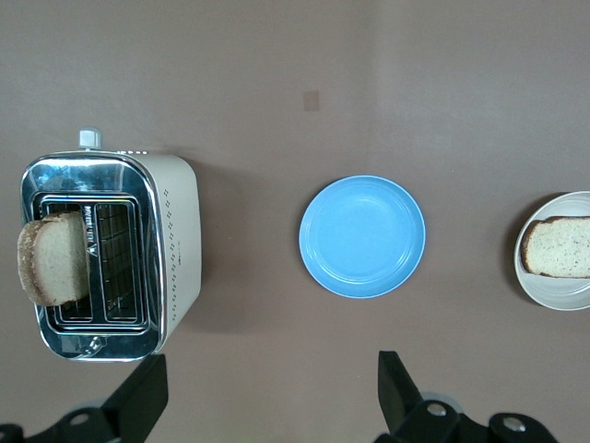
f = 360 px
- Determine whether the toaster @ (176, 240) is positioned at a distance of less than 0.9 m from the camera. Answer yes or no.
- yes
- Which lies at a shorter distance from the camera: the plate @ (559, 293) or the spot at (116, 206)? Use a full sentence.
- Of the plate @ (559, 293) and the spot at (116, 206), the camera is closer to the spot at (116, 206).
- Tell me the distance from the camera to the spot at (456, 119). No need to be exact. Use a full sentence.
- From where the picture was taken, the spot at (456, 119) is about 0.55 m away.
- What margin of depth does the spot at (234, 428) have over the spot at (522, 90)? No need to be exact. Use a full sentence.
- From the viewpoint, the spot at (234, 428) is farther than the spot at (522, 90) by approximately 0.11 m.
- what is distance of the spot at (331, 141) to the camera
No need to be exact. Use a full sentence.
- The distance from the camera to the spot at (331, 141) is 0.56 m.
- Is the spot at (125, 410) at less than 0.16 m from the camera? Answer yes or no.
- yes
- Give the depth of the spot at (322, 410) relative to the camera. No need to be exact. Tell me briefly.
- The spot at (322, 410) sits 0.64 m from the camera.
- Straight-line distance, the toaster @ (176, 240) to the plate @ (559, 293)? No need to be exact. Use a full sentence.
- The straight-line distance between the toaster @ (176, 240) and the plate @ (559, 293) is 0.61 m.
